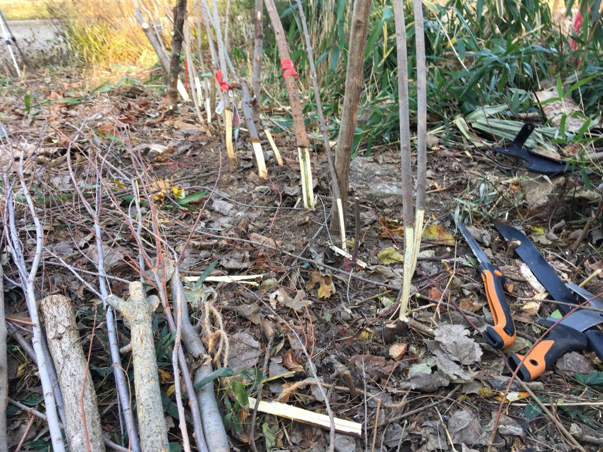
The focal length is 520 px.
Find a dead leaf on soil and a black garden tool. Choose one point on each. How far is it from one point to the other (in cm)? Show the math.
Dead leaf on soil: pixel (458, 344), depth ~ 106.6 cm
Black garden tool: pixel (493, 297), depth ~ 115.3 cm
Gap in the image plane ~ 13.2 cm
Depth gap = 115.3 - 106.6 = 8.7 cm
Distance = sqrt(gap in the image plane**2 + depth gap**2) = sqrt(13.2**2 + 8.7**2) = 15.8 cm
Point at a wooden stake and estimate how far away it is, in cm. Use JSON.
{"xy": [307, 416], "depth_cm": 96.8}
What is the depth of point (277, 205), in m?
1.53
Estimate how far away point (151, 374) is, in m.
0.92
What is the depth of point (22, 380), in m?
1.03
